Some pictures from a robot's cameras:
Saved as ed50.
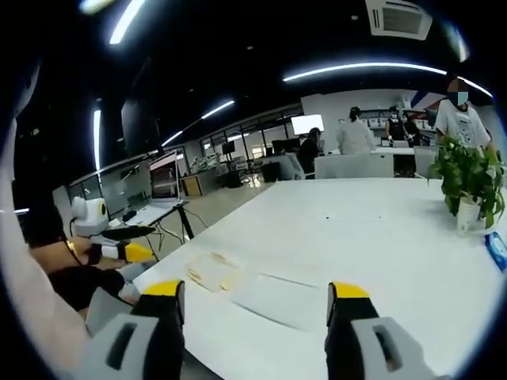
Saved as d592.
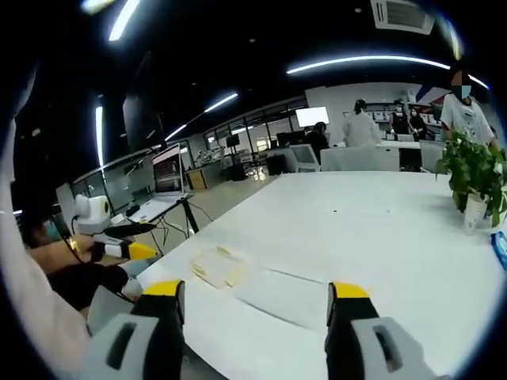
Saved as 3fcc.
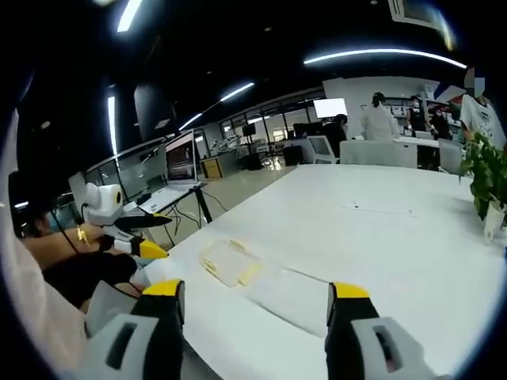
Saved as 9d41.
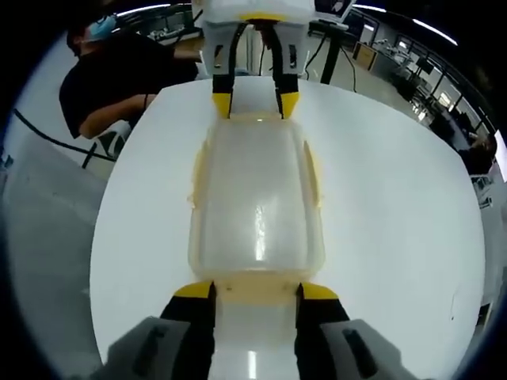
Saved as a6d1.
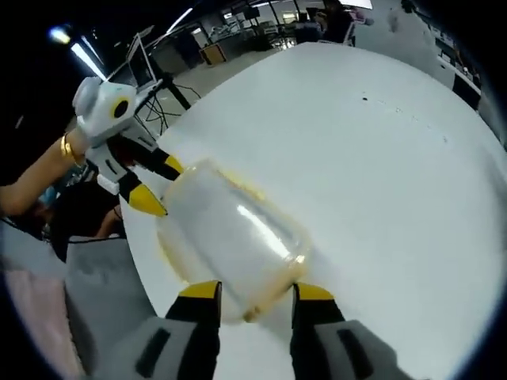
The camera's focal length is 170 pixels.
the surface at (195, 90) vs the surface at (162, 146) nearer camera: The surface at (162, 146)
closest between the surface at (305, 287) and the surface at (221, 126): The surface at (305, 287)
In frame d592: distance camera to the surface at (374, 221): 44 centimetres
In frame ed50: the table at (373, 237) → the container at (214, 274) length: 48 centimetres
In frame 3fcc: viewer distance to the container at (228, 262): 42 centimetres
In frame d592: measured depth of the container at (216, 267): 44 centimetres
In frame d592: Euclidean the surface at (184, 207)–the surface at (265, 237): 58 centimetres
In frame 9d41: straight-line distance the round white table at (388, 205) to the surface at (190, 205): 22 centimetres
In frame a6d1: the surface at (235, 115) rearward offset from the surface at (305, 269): 18 centimetres
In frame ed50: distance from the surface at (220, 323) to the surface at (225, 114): 567 centimetres
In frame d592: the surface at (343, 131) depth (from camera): 202 centimetres
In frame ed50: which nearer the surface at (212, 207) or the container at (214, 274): The container at (214, 274)
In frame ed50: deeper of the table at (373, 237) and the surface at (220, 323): The table at (373, 237)
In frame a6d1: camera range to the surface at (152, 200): 16 centimetres
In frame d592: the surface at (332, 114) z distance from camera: 386 centimetres
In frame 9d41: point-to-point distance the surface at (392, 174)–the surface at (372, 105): 20 centimetres
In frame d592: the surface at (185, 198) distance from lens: 71 centimetres
